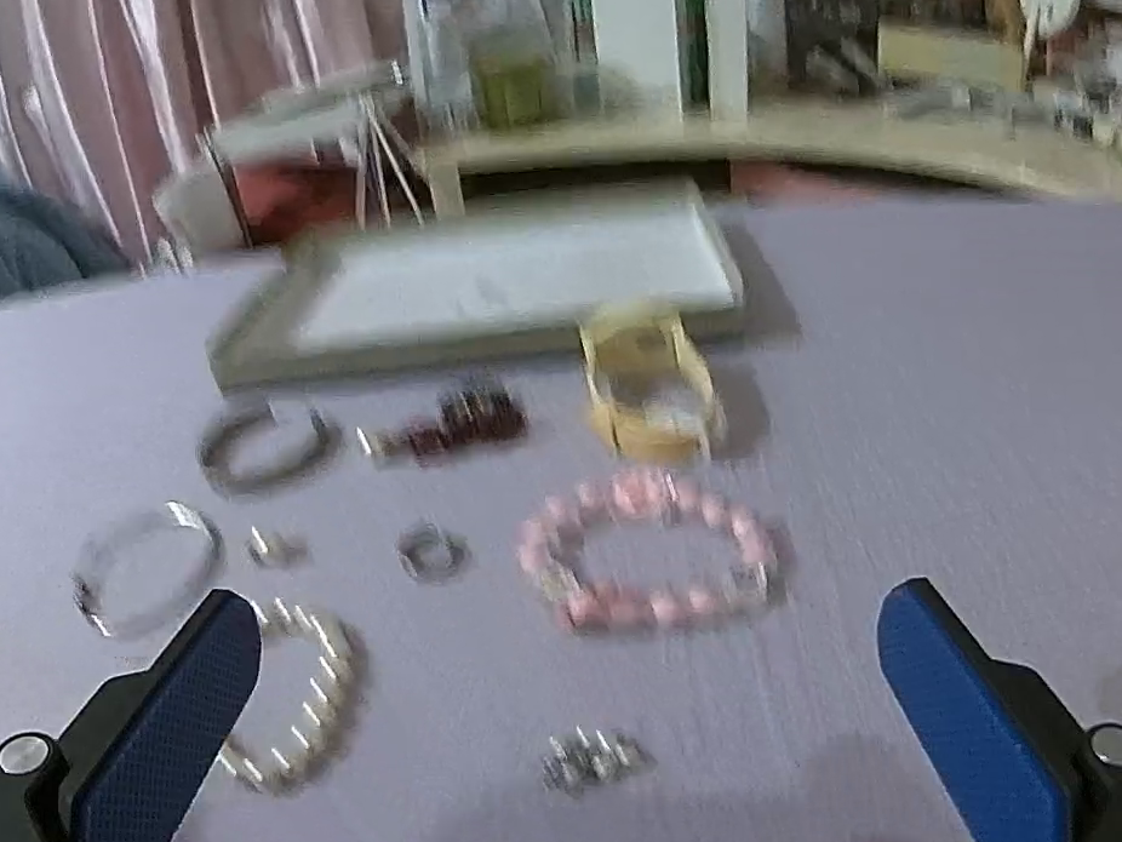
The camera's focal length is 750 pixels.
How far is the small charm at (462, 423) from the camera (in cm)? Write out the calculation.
Real size ≈ 7.4 cm
Edges: (366, 455), (517, 405)
Size in pixels = √((517 − 366)² + (455 − 405)²) = 159 px
Depth = focal length × real size ÷ size in pixels = 750 × 7.4 ÷ 159 = 34.9 cm
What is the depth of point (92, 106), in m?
1.079
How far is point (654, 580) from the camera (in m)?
0.255
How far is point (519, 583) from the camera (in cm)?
26.1
